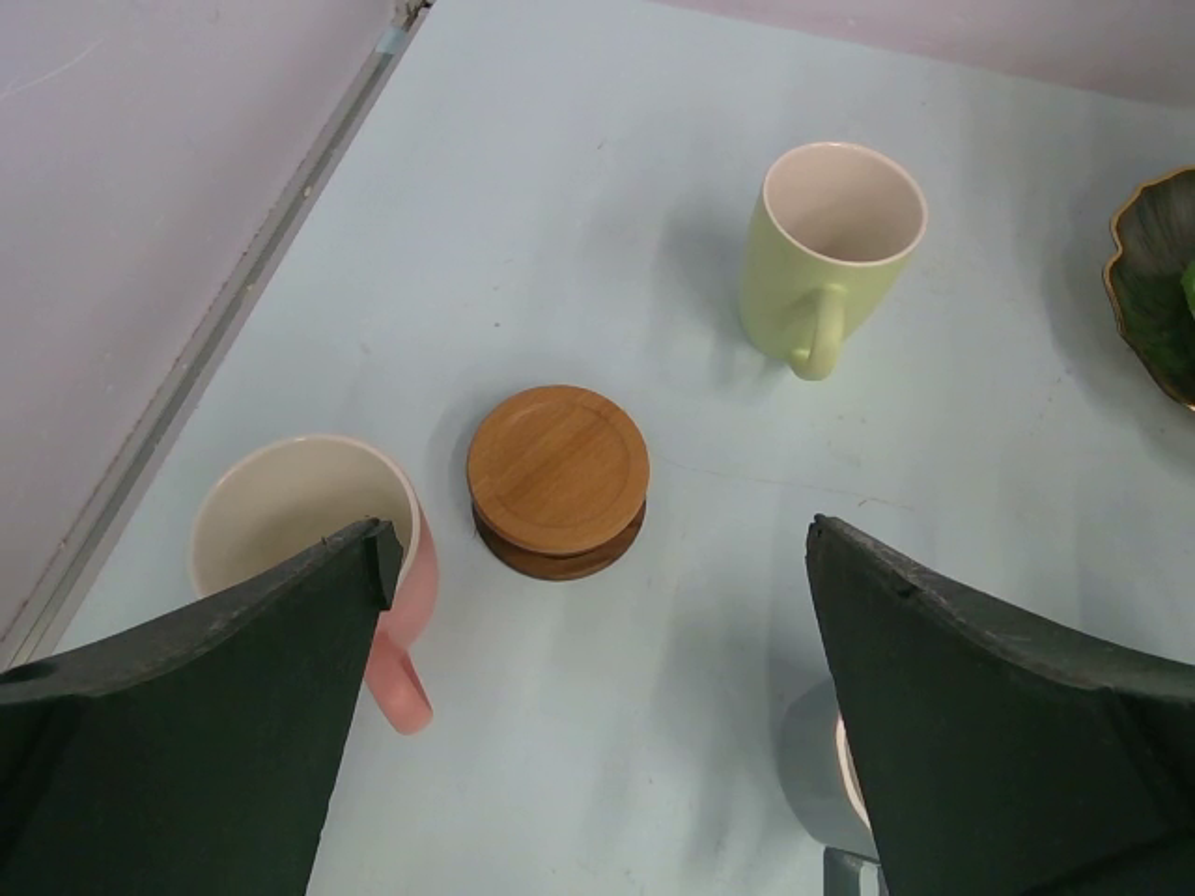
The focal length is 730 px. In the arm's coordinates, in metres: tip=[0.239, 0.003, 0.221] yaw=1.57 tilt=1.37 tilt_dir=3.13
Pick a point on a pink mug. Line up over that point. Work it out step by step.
Pink mug: at (305, 486)
Where the gripper would land: (584, 709)
Gap right in the picture ≈ -0.114 m
Gap up in the picture ≈ 0.074 m
Picture right, in the arm's axes = (cos(yaw), sin(yaw)) = (cos(1.57), sin(1.57)) = (0.001, 1.000)
Picture up, in the arm's axes = (-sin(yaw), cos(yaw)) = (-1.000, 0.001)
Move = gap right * picture right + gap up * picture up = -0.114 * (0.001, 1.000) + 0.074 * (-1.000, 0.001) = (-0.074, -0.114) m
Target = tip + move = (0.239, 0.003) + (-0.074, -0.114) = (0.165, -0.111) m
Distance to move = sqrt((-0.074)^2 + (-0.114)^2) = 0.136 m
Lined up to begin with (within 0.02 m)? 0.136 >= 0.02, so no
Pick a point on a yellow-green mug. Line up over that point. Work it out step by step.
Yellow-green mug: at (841, 215)
Where the gripper would land: (584, 709)
Gap right in the picture ≈ 0.138 m
Gap up in the picture ≈ 0.243 m
Picture right, in the arm's axes = (cos(yaw), sin(yaw)) = (cos(1.57), sin(1.57)) = (0.001, 1.000)
Picture up, in the arm's axes = (-sin(yaw), cos(yaw)) = (-1.000, 0.001)
Move = gap right * picture right + gap up * picture up = 0.138 * (0.001, 1.000) + 0.243 * (-1.000, 0.001) = (-0.243, 0.138) m
Target = tip + move = (0.239, 0.003) + (-0.243, 0.138) = (-0.004, 0.141) m
Distance to move = sqrt((-0.243)^2 + 0.138^2) = 0.279 m
Lined up to begin with (within 0.02 m)? 0.279 >= 0.02, so no
